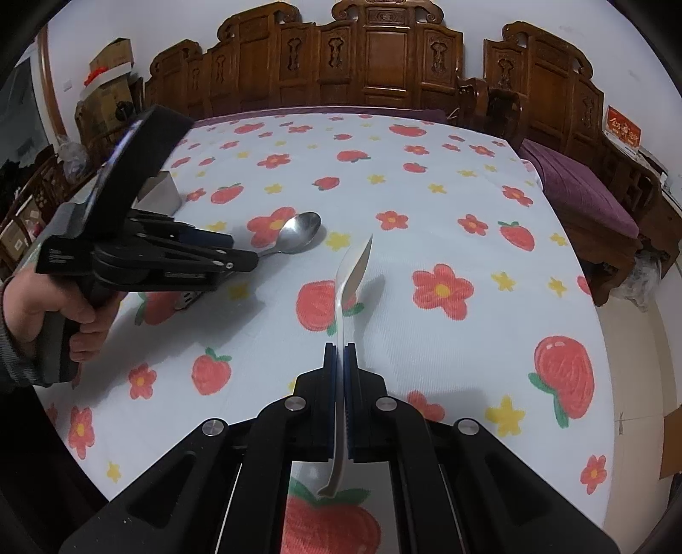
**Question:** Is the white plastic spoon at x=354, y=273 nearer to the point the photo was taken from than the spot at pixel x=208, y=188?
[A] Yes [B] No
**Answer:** [A] Yes

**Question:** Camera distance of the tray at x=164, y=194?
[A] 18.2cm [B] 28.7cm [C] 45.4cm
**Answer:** [B] 28.7cm

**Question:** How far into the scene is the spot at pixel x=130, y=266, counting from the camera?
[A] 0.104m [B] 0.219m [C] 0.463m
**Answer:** [A] 0.104m

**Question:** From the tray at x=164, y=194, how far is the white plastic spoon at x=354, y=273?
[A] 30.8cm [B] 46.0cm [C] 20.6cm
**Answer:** [A] 30.8cm

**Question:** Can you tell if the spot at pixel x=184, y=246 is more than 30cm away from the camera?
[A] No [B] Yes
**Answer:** [A] No

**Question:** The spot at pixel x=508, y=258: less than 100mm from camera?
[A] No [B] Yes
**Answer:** [A] No

